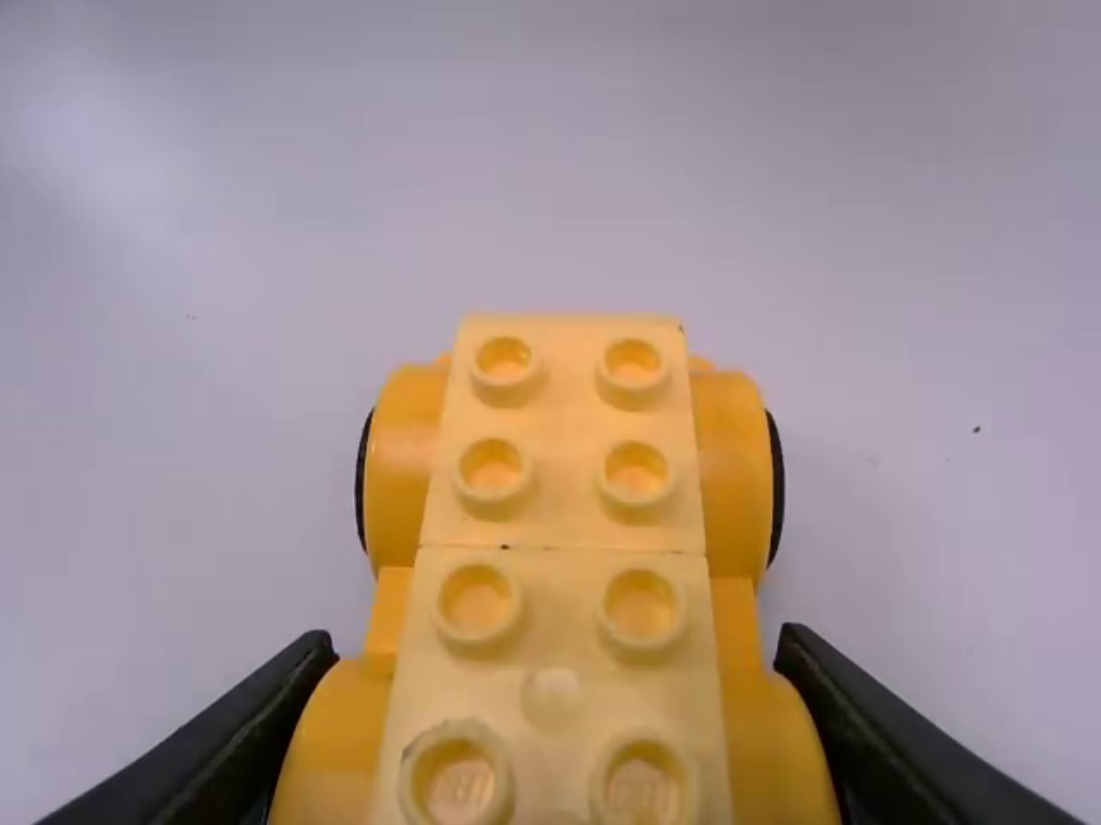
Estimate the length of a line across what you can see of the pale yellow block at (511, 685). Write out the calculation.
Actual size ≈ 3.2 cm
Endpoints: (394, 685), (718, 685)
Size in pixels = 718 - 394 = 324 px
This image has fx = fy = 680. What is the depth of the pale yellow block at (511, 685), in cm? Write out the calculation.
Depth = focal length · actual size / size in pixels = 680 · 3.2 / 324 = 6.7 cm
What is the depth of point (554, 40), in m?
0.23
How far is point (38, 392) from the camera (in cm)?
14.3
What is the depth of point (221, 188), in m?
0.18
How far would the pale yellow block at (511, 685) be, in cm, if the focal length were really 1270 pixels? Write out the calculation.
Depth = focal length · actual size / size in pixels = 1270 · 3.2 / 324 = 12.5 cm
